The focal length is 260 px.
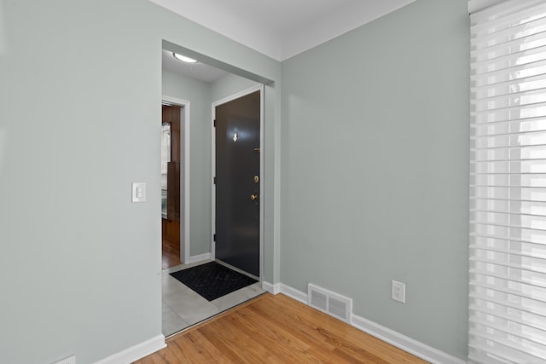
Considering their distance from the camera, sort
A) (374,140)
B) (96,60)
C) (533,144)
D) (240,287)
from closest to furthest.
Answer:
(533,144) → (96,60) → (374,140) → (240,287)

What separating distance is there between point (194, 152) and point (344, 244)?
2423 mm

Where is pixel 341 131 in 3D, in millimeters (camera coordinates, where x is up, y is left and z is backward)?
(423, -577, -2172)

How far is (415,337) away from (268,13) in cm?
273

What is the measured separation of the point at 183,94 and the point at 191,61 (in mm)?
544

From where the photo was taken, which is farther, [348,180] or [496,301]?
[348,180]

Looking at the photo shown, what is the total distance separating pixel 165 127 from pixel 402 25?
12.2ft

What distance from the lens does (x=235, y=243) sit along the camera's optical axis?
330cm

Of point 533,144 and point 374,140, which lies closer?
point 533,144

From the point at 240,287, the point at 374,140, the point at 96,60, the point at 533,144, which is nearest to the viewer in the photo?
the point at 533,144

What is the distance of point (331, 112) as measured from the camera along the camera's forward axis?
2.24 meters

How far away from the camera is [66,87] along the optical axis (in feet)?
4.82

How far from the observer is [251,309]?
92.4 inches

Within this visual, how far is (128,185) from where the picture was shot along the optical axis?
1.69m

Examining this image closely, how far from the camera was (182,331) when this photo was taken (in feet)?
6.63

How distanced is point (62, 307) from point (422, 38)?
2756 millimetres

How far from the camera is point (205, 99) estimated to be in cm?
367

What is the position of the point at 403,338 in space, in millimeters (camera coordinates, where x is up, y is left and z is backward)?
(-1100, -912, -1811)

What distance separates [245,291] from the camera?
2705 millimetres

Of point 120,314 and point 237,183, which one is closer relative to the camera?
point 120,314

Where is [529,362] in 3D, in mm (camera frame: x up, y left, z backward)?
(-934, -1324, -1334)

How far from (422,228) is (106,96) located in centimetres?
221

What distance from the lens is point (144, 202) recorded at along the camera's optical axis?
1.77m
